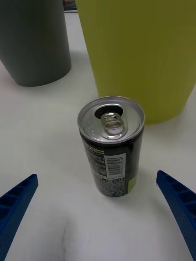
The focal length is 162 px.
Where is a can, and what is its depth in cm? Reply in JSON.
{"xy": [111, 145], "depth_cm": 11.0}
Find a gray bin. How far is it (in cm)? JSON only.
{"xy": [35, 40], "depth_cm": 30.5}
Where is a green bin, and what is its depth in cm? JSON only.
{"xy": [143, 52], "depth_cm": 16.9}
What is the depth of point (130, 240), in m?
0.151
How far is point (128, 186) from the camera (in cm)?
16.9
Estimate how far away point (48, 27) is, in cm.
30.4
